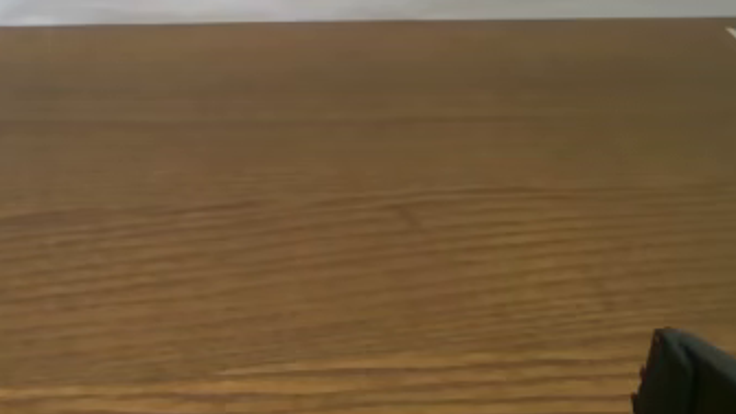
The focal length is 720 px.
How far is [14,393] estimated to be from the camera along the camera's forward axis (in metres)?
0.290

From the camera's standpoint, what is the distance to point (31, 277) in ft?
1.128

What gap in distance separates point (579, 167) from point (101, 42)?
373 mm

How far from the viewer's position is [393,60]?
1.892ft

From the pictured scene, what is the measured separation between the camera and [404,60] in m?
0.579

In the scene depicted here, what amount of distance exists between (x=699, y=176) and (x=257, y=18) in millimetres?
364

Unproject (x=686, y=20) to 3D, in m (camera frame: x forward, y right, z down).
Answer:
(0.705, 0.302, -0.179)

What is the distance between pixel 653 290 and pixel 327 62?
0.971 ft

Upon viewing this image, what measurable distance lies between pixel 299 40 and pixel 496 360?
0.347 meters

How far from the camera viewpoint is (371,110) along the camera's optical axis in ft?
1.678

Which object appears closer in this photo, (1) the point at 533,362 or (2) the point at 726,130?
(1) the point at 533,362

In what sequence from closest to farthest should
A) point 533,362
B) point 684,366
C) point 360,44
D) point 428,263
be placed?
1. point 684,366
2. point 533,362
3. point 428,263
4. point 360,44

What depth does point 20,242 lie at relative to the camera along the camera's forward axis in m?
0.361

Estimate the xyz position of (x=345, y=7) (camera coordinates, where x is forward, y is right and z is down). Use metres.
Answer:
(0.626, -0.021, -0.177)

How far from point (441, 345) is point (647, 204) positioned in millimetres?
184

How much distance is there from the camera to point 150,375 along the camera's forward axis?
30.6 cm

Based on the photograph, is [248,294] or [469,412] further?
[248,294]

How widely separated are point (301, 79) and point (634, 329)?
0.959ft

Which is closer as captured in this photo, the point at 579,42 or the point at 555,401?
the point at 555,401

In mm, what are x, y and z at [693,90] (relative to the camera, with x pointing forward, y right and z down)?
(583, 252, -92)

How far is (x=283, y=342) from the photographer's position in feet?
1.088

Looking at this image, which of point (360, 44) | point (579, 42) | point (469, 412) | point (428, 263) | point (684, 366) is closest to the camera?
point (684, 366)

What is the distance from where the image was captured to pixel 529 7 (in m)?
0.668
